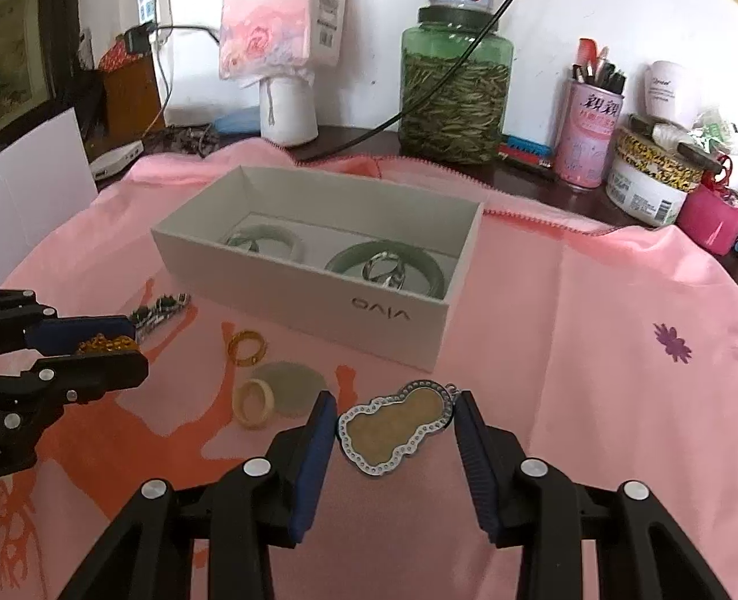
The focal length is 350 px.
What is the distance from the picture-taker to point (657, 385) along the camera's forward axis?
0.476 feet

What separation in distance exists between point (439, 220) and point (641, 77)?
1.104ft

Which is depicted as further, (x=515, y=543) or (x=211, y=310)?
(x=211, y=310)

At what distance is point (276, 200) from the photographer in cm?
25.5

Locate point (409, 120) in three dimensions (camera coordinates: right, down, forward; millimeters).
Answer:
(42, -199, 351)

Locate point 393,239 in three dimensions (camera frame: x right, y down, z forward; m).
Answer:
(0.017, -0.041, 0.236)

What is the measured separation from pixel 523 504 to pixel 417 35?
1.272ft

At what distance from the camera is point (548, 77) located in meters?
0.311

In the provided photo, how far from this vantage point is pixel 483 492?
75 mm

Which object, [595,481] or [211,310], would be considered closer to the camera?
[595,481]

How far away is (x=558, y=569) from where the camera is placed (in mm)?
40

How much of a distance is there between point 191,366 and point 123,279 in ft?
0.410

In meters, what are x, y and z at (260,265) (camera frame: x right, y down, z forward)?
(-0.052, -0.017, 0.162)

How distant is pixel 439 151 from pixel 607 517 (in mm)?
363

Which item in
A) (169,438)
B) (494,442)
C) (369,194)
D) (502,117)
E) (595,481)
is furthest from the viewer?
(502,117)

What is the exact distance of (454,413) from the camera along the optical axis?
114mm

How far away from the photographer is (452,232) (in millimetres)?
212

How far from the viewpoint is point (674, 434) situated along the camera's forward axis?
122 mm

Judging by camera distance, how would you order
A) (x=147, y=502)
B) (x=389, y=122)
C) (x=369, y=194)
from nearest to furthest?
(x=147, y=502) < (x=369, y=194) < (x=389, y=122)

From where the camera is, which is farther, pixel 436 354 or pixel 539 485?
pixel 436 354

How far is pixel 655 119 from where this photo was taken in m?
0.244

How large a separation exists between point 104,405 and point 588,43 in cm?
52.9

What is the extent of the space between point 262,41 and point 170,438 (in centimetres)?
38.9
